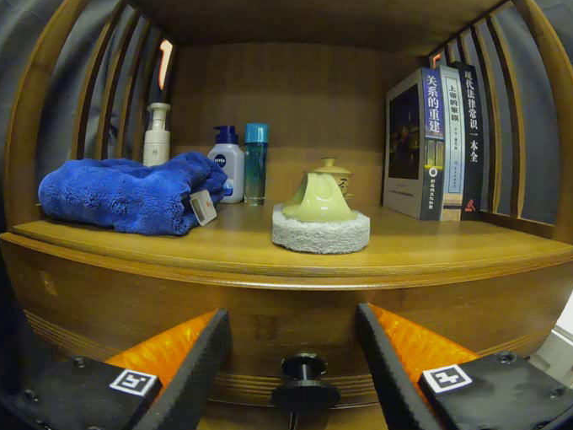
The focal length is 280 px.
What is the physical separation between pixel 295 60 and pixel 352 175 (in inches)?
11.37

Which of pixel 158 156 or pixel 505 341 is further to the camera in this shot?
pixel 158 156

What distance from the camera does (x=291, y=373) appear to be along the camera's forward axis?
0.465 ft

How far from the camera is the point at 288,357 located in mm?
147

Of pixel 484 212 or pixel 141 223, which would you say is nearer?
pixel 141 223

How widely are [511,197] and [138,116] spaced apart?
0.570 metres

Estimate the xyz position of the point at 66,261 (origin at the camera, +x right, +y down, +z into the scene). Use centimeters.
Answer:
(-15.6, 4.0, 14.8)

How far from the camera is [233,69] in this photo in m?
0.469

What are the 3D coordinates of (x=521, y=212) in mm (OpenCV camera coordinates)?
(291, 1, 252)

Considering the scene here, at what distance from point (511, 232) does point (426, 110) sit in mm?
214

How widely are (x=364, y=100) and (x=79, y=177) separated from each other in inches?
19.27

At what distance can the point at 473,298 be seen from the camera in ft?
0.487

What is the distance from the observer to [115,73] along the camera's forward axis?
0.955 feet

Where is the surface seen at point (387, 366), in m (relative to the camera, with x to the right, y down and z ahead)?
(0.038, 0.067, 0.086)

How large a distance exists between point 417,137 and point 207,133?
37.0 cm

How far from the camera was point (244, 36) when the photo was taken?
432 millimetres

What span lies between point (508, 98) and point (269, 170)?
1.383ft

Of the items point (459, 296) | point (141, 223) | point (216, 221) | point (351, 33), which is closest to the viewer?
point (459, 296)

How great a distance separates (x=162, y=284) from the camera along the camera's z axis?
147 millimetres

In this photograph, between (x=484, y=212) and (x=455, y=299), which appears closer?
(x=455, y=299)

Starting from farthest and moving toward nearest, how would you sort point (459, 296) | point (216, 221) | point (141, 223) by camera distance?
point (216, 221)
point (141, 223)
point (459, 296)

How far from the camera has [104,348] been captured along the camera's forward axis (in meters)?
0.156

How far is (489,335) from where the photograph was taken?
154 millimetres
